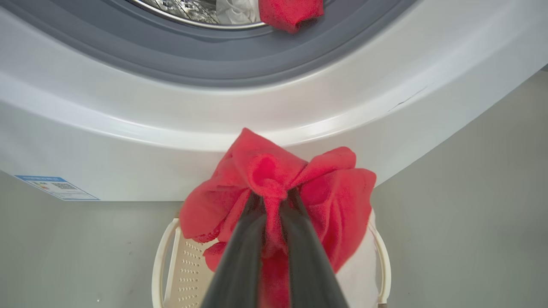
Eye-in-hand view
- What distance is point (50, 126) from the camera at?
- Approximately 19.3 cm.
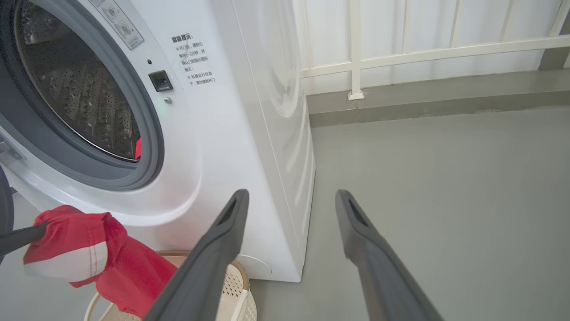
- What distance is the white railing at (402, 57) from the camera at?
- Approximately 89.4 cm.
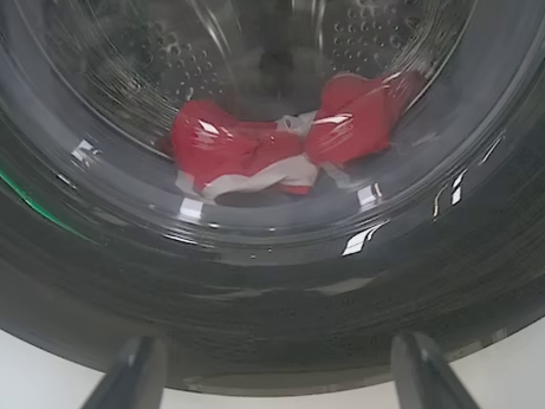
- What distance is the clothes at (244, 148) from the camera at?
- Approximately 38.6 cm.
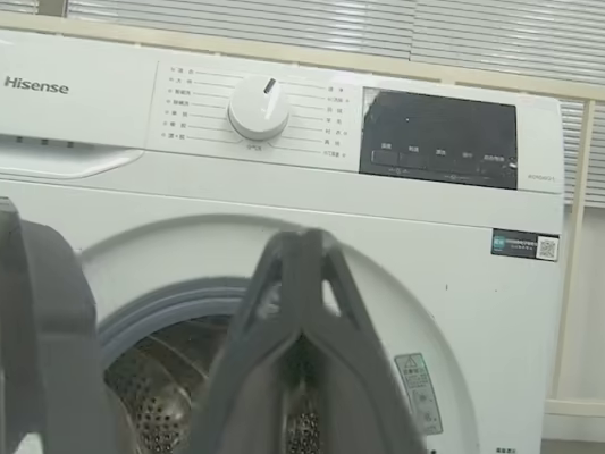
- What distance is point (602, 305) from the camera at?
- Approximately 141.5 cm.
